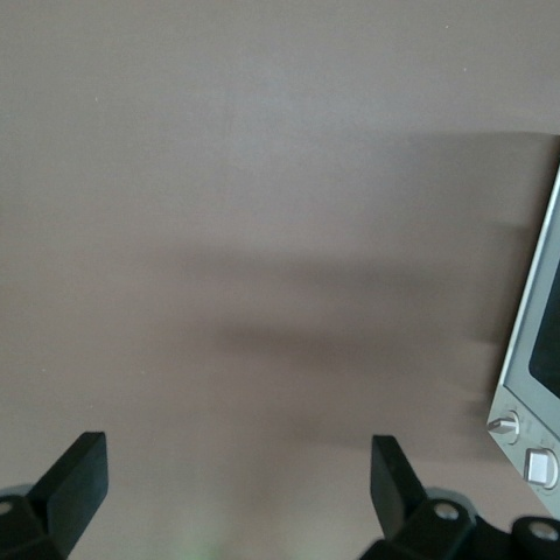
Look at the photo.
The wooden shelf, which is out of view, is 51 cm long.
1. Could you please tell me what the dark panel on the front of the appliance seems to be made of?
Dark glass or glossy plastic
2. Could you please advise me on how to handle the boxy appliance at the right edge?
Grip its main body firmly from both sides and avoid pulling on any of its controls.
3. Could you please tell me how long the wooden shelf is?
51 cm
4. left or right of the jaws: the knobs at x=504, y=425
Right.
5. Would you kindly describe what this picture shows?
A robot gripper's two black fingers reach in from the bottom over a plain greyish-beige surface, with part of a silver appliance with knobs and a dark window, resembling a microwave or toaster oven, at the right.
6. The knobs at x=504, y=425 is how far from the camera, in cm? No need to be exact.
49 centimetres.
